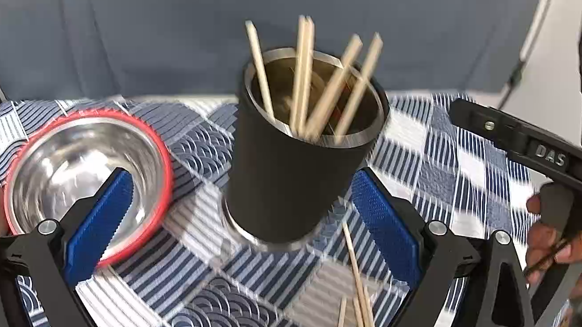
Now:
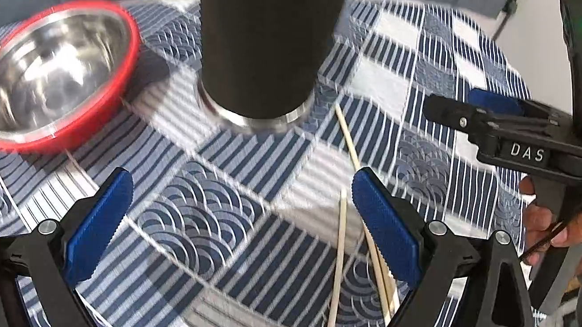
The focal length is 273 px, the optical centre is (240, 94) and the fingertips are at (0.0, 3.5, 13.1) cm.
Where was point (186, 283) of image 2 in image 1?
out of view
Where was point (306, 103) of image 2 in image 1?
[317, 226]
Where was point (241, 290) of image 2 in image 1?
out of view
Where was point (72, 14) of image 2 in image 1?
[100, 122]
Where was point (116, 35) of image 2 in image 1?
[145, 152]
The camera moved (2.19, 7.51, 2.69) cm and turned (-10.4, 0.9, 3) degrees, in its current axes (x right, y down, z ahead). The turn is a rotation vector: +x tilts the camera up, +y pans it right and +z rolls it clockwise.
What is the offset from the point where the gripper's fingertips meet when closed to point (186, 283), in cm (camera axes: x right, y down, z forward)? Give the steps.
In image 1: out of view, so can't triangulate
Depth ≈ 15.1 cm
Right of the camera ≈ -3.7 cm
Down from the camera ≈ 12.9 cm
From the fingertips = (right, down, depth) - fingertips = (-3.7, 12.9, 15.1) - (0.0, 3.5, 13.1) = (-3.7, 9.4, 2.0) cm
Between the fingers? no
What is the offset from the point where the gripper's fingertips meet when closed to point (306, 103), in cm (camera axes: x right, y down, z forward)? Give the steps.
In image 1: (317, 226)
Lens distortion: too large to triangulate
Depth ≈ 24.3 cm
Right of the camera ≈ 6.0 cm
Down from the camera ≈ 0.9 cm
From the fingertips = (right, down, depth) - fingertips = (6.0, 0.9, 24.3) - (0.0, 3.5, 13.1) = (6.0, -2.6, 11.2) cm
Between the fingers? no
